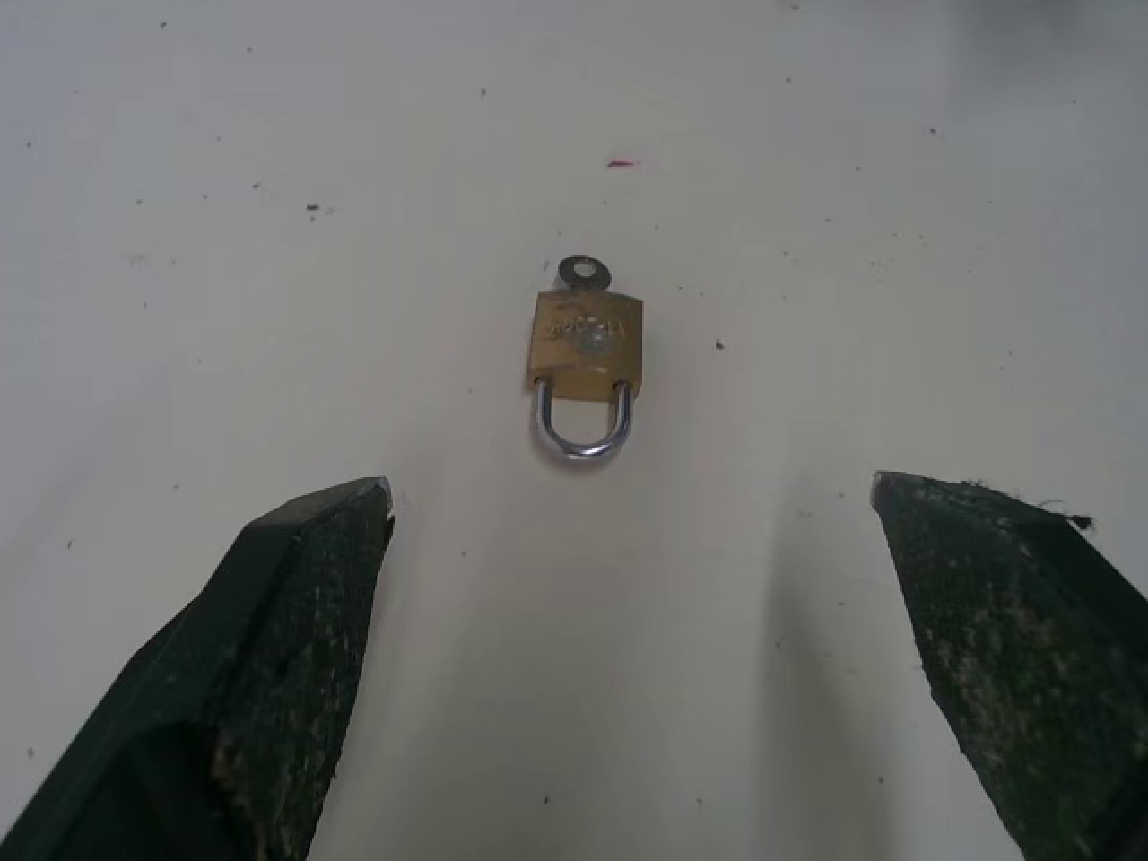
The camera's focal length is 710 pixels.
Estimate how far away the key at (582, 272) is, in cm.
16.4
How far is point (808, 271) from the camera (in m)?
0.17
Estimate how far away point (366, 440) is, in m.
0.14
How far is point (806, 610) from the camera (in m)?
0.13
